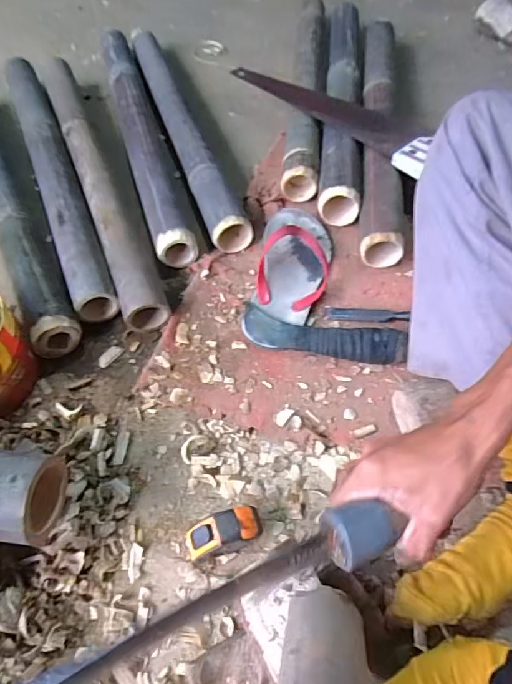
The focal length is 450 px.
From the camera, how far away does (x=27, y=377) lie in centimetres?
53.1

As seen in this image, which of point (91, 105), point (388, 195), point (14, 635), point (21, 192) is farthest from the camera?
point (91, 105)

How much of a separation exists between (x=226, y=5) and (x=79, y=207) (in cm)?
82.0

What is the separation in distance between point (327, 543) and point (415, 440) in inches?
3.73

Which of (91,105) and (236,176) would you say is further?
(91,105)

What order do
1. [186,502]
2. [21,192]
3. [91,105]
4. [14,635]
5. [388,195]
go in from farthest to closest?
[91,105] > [21,192] > [388,195] > [186,502] > [14,635]

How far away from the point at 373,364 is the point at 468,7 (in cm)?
95.5

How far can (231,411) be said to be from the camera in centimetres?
52.7

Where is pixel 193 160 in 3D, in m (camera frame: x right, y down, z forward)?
(-0.096, -0.276, 0.694)

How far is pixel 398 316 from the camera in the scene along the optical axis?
574mm

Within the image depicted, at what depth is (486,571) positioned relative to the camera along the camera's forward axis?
0.365 metres

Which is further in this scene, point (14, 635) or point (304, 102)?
point (304, 102)

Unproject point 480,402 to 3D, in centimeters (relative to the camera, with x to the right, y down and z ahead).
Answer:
(15.5, 4.2, 31.1)

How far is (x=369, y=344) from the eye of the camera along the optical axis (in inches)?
21.01

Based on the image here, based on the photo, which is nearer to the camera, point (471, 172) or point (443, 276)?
point (471, 172)

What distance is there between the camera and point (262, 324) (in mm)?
570

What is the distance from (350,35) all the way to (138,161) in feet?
1.639

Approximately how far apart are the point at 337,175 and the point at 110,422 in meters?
0.455

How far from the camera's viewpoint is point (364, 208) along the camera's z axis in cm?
62.6

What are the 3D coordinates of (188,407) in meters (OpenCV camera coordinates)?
(-0.080, 0.077, 0.534)

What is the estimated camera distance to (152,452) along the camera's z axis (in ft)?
1.666

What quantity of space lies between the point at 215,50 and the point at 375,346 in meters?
0.803

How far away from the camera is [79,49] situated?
103.2 cm
